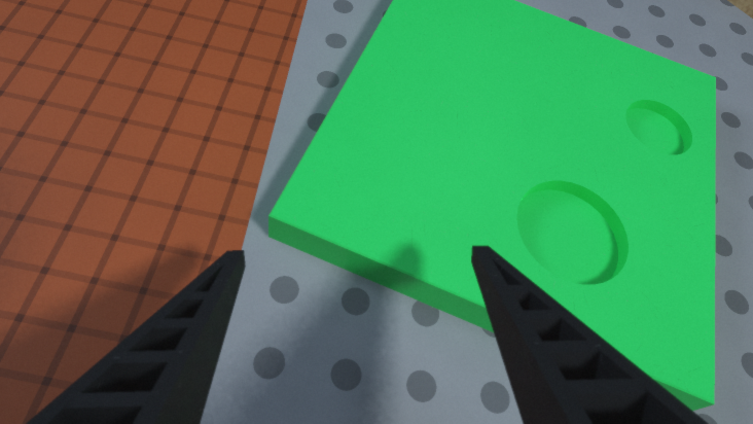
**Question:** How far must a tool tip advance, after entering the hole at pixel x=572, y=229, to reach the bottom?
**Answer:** 0.6 cm.

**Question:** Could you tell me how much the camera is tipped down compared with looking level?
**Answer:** 59 degrees.

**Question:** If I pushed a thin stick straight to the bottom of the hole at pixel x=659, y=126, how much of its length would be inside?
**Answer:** 0.5 cm.

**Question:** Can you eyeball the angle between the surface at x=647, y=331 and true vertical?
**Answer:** 90 degrees.

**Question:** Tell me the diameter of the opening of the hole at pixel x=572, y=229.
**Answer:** 3.9 cm.

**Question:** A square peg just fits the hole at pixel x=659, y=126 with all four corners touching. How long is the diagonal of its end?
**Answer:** 2.8 cm.

